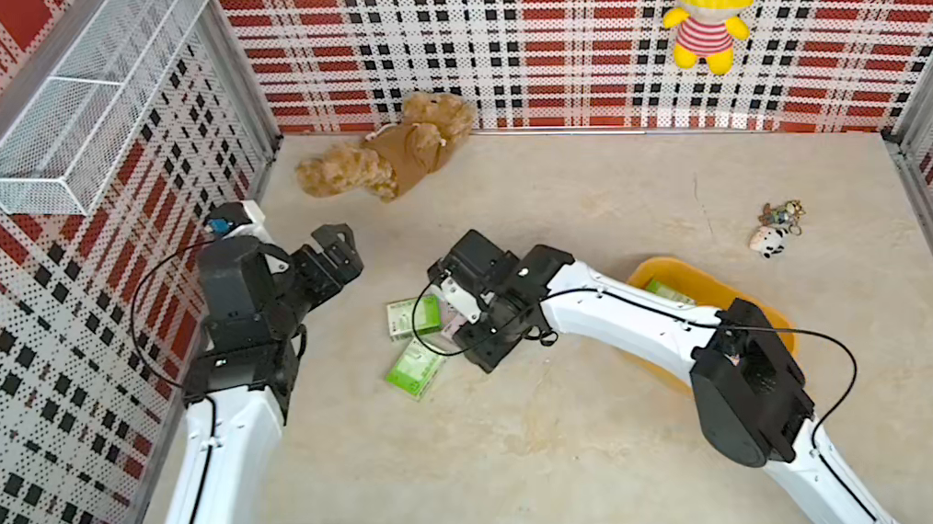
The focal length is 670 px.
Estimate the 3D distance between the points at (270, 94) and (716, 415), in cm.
98.6
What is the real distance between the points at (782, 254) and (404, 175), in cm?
61.6
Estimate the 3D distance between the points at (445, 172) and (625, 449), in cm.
55.7
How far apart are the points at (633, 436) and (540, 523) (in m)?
0.162
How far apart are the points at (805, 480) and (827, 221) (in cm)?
58.6
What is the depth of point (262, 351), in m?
0.592
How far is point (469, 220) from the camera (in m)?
1.123
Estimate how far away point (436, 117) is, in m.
1.137
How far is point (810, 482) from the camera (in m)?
0.607
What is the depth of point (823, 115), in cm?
125.3
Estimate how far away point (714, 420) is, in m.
0.590
